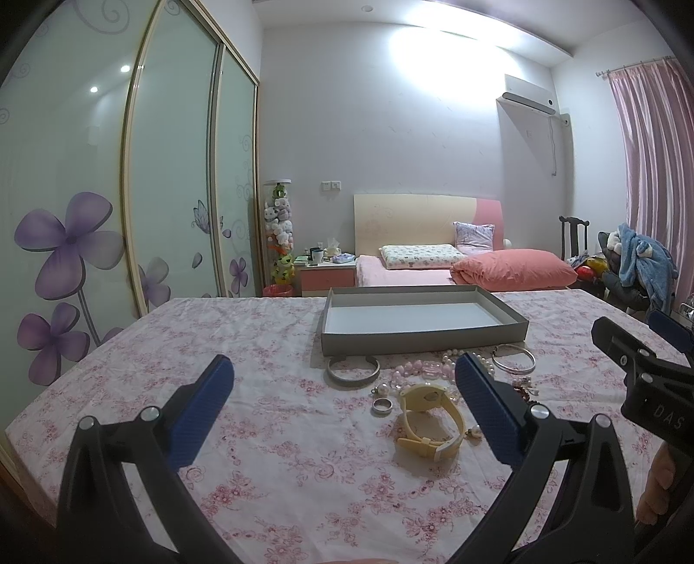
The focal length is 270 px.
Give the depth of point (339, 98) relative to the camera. Estimated at 2041 mm.
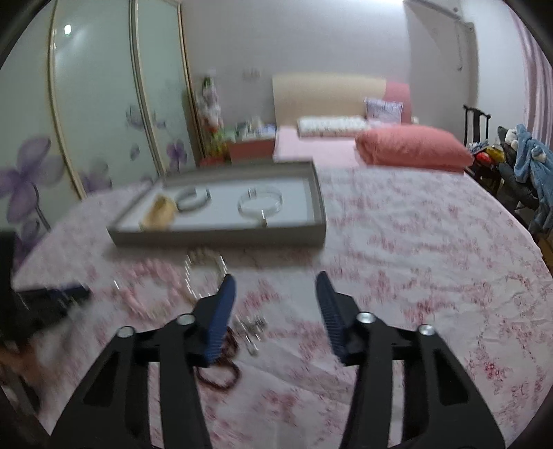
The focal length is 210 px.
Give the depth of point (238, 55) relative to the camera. Estimated at 1627 mm.
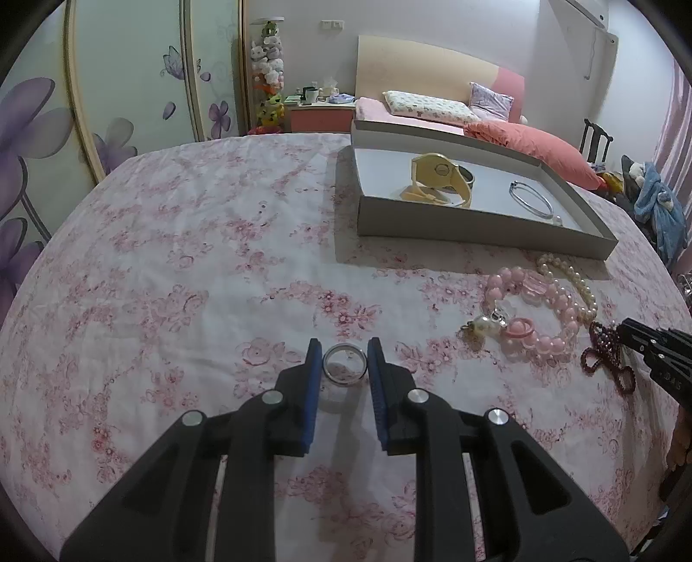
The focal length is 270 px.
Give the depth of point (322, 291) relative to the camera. Estimated at 163 mm.
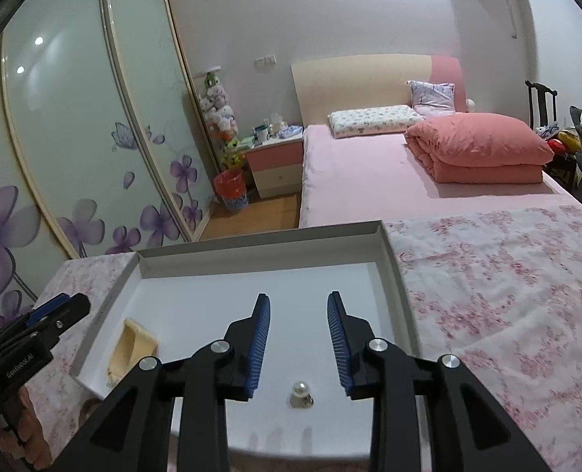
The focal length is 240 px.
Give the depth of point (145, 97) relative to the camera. Estimated at 1195 mm.
